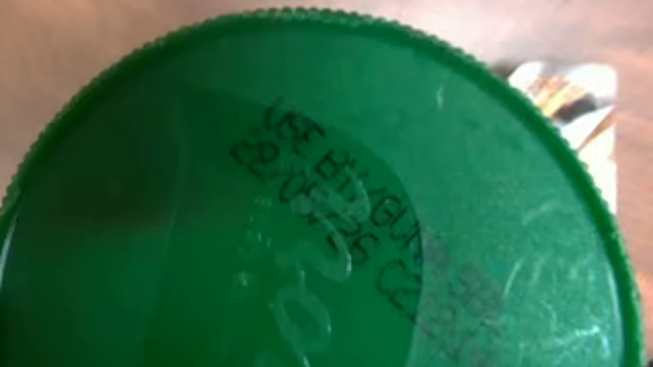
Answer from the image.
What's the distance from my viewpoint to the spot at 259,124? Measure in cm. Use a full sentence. The camera sees the spot at 259,124 at a depth of 7.3 centimeters.
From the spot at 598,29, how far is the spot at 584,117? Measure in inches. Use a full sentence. In the real scene, the spot at 598,29 and the spot at 584,117 are separated by 2.2 inches, point to point.
